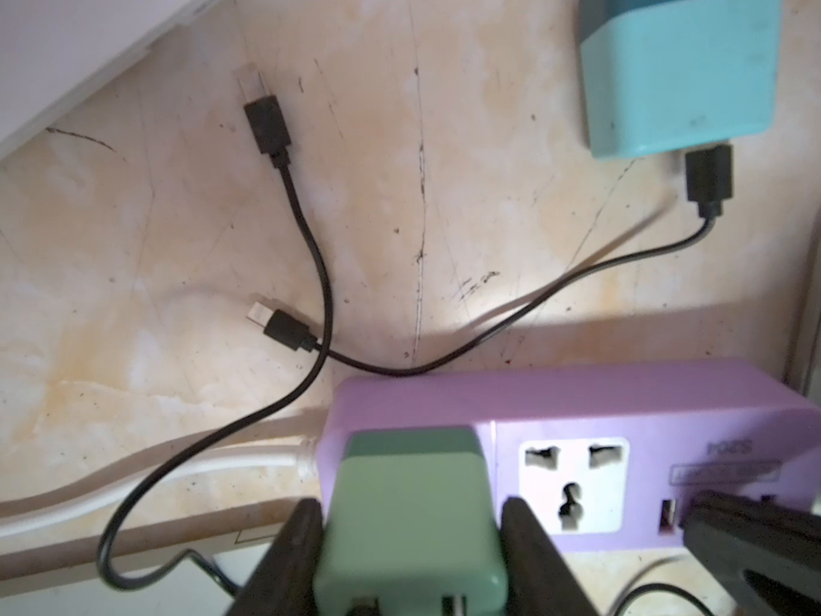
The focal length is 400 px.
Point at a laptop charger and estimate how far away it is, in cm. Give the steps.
Pixel: (410, 527)
Edge pixels: (324, 541), (499, 541)
Size in the image = 499 - 324 = 175 px
True size: about 3.8 cm
Depth = focal length * true size / size in the image = 400 * 3.8 / 175 = 8.7 cm
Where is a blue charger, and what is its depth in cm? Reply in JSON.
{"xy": [681, 61], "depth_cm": 10.0}
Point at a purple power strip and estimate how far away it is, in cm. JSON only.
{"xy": [637, 398], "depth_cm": 12.8}
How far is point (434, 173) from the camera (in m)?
0.13
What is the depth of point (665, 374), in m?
0.14
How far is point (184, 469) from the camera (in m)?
0.16
